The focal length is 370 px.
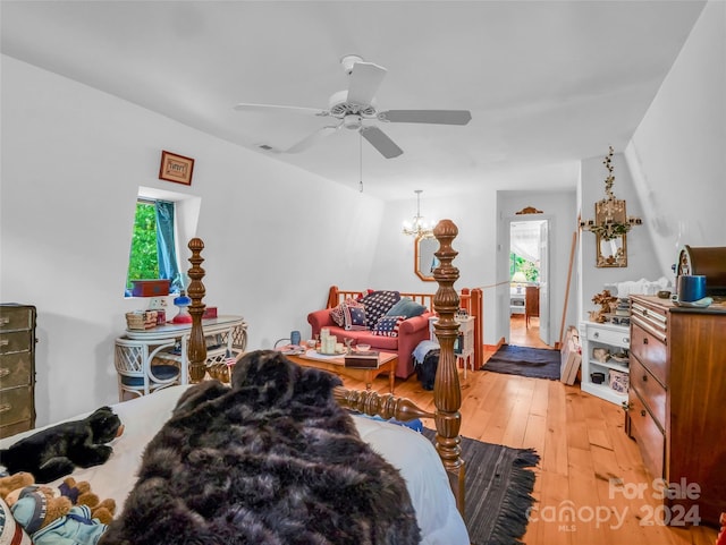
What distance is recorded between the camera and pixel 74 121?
242 cm

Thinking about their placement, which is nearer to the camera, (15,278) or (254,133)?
(15,278)

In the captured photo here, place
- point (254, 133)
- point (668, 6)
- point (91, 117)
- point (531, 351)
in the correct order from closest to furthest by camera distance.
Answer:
point (668, 6)
point (91, 117)
point (254, 133)
point (531, 351)

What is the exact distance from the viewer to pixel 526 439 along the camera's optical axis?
2.76 meters

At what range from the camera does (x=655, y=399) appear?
80.9 inches

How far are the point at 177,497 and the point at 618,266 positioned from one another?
4422 millimetres

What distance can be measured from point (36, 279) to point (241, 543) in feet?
8.43

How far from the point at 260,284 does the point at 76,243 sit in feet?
6.23

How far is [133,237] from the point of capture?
3.18 metres

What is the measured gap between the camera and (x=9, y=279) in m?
2.25

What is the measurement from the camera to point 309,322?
190 inches

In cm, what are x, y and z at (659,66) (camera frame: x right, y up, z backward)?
(173, 120, -213)

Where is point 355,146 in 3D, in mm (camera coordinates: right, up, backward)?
(-72, 1228, -3570)

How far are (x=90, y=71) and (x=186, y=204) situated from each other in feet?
4.44

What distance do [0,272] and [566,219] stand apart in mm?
6381

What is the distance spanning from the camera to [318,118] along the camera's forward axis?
9.30ft

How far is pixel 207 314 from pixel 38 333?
125 centimetres

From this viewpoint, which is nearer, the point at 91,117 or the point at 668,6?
the point at 668,6

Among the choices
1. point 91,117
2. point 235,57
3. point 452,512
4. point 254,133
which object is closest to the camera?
point 452,512

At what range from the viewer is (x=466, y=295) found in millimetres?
4574

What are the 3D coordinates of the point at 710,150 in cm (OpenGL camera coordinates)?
(190, 67, -201)

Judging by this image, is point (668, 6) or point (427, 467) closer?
point (427, 467)

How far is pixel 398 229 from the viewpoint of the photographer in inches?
252
